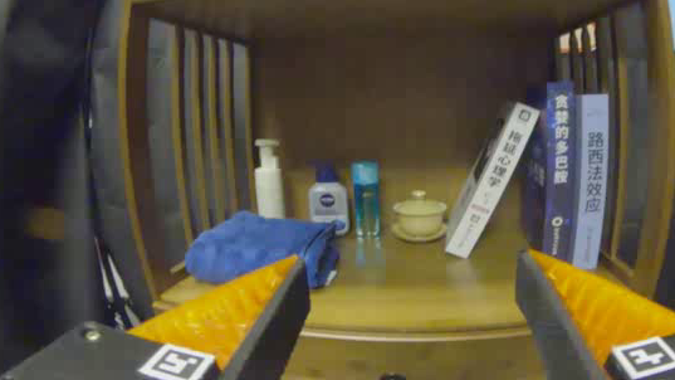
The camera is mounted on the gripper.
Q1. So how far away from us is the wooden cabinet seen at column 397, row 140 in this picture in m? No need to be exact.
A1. 0.69 m

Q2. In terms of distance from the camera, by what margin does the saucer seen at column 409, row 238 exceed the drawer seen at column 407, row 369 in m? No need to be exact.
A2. 0.23 m

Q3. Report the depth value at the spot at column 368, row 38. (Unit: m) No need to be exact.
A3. 0.63 m

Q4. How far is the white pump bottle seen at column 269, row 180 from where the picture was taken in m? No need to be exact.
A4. 0.66 m

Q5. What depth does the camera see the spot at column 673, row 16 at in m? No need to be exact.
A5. 0.56 m

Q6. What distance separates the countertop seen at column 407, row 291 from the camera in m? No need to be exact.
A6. 0.47 m

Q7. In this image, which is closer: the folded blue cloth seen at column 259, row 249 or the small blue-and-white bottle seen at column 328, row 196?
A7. The folded blue cloth

